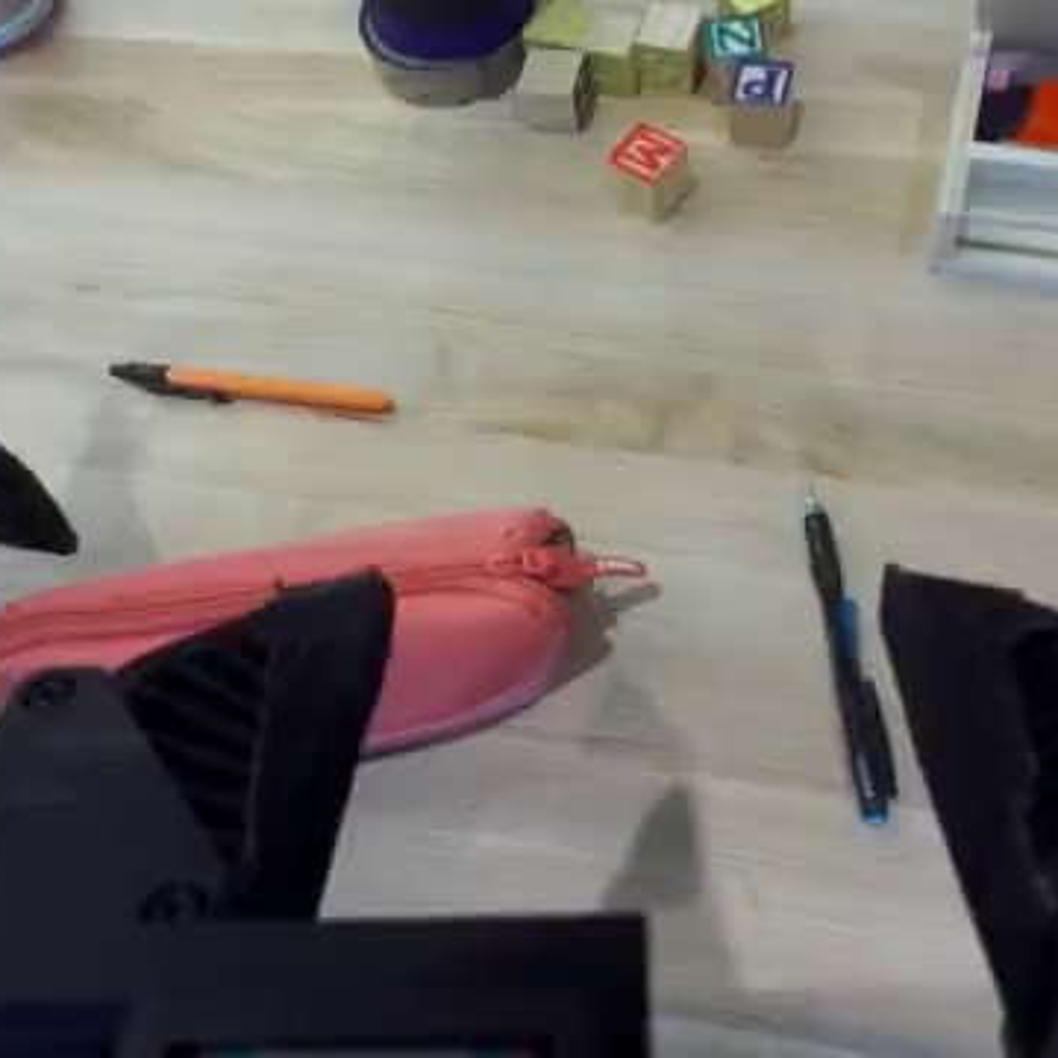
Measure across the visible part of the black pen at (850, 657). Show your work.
Physical size: about 13.1 cm
Endpoints: (822, 507), (882, 822)
Size in the image = sqrt((882 - 822)^2 + (822 - 507)^2) = 321 px
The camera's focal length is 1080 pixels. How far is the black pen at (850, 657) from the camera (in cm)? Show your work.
Distance from the camera = focal length * physical size / size in the image = 1080 * 13.1 / 321 = 44.1 cm
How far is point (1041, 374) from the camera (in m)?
0.485
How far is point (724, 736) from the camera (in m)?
0.434
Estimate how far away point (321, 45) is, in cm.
61.8
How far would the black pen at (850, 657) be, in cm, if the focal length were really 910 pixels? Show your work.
Distance from the camera = focal length * physical size / size in the image = 910 * 13.1 / 321 = 37.1 cm
